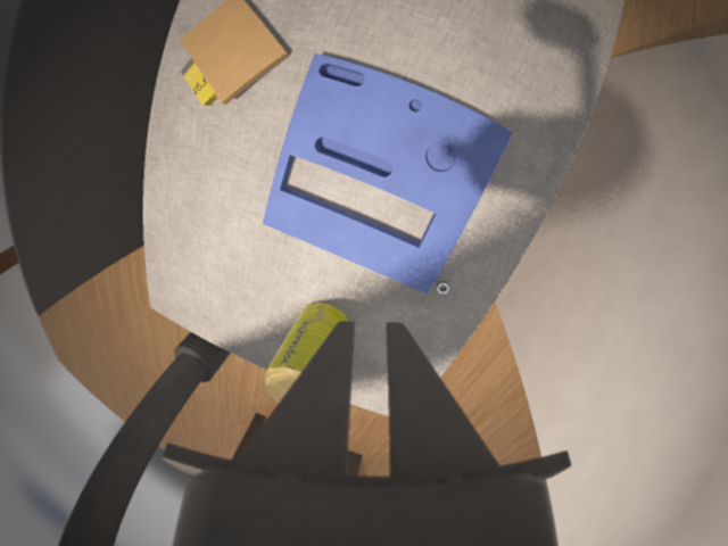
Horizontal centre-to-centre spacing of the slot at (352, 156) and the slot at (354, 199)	1.7 in
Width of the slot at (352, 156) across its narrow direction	0.6 in
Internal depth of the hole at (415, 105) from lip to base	0.3 in
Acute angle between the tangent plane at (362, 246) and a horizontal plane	0°
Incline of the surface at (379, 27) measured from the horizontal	0°
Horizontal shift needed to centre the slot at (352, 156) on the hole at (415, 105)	2.9 in
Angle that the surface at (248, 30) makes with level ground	12°
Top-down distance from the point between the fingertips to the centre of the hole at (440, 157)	2.5 in
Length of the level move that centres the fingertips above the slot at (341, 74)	5.5 in
